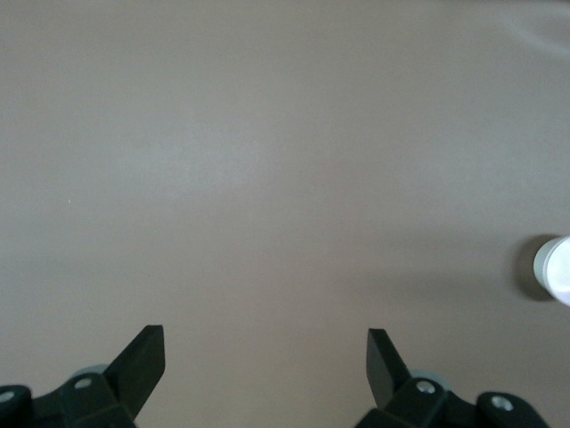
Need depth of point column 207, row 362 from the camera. roughly 25.3 inches
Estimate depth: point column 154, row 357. roughly 5.6 inches
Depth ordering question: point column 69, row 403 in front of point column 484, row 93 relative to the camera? yep
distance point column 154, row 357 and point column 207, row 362 roughly 21.7 inches
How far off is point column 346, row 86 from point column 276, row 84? roughly 4.9 inches
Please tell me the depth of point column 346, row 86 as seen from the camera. roughly 23.8 inches
